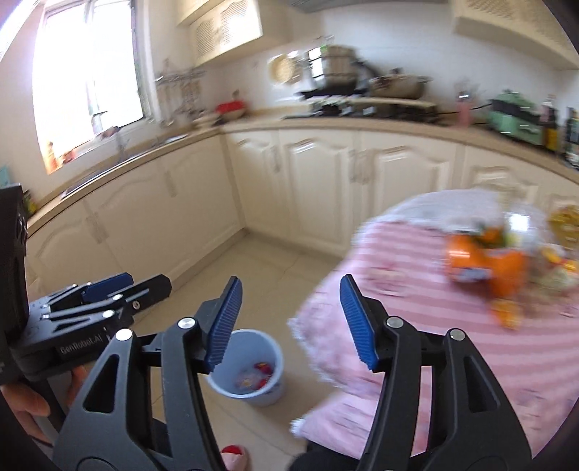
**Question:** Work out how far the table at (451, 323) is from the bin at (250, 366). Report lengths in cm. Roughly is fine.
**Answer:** 83 cm

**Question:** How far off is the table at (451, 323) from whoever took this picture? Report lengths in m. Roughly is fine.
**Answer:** 0.16 m

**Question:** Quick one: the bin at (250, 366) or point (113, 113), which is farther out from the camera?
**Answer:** point (113, 113)

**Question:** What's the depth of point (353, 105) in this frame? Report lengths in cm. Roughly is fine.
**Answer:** 88 cm

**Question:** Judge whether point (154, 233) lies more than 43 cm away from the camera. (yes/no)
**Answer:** yes

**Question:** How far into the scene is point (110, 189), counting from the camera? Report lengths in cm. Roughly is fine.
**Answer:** 76 cm

